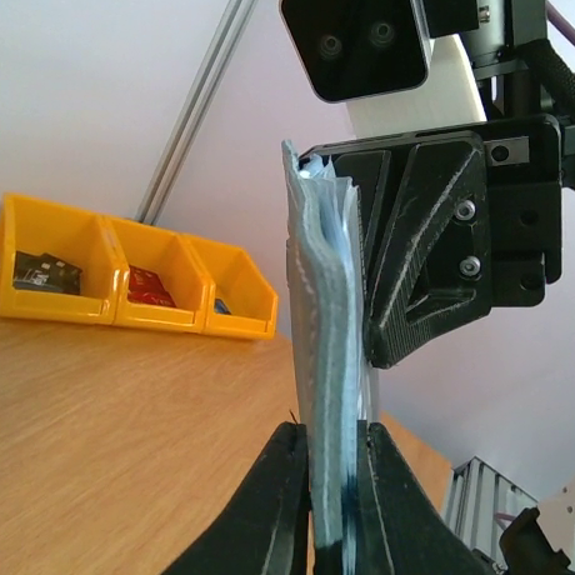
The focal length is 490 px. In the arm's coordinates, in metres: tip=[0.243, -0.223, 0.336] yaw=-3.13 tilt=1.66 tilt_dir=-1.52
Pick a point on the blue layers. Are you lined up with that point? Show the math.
Blue layers: at (319, 293)
Spot straight below the gripper: below the picture
Error right in the picture ≈ -0.019 m
Error up in the picture ≈ -0.007 m (measured in the arm's xy plane; from this camera angle, the point appears above the landing spot)
Picture right, in the arm's axes = (cos(yaw), sin(yaw)) = (cos(-3.13), sin(-3.13)) = (-1.000, -0.012)
Picture up, in the arm's axes = (-sin(yaw), cos(yaw)) = (0.012, -1.000)
Move = error right × picture right + error up × picture up = -0.019 × (-1.000, -0.012) + (-0.007) × (0.012, -1.000) = (0.019, 0.007) m
Goal = tip + move = (0.243, -0.223) + (0.019, 0.007) = (0.262, -0.216) m
Length of the move = √(0.019² + 0.007²) = 0.02025 m
Lined up (within 0.02 m)? 0.02025 ≥ 0.02, so no
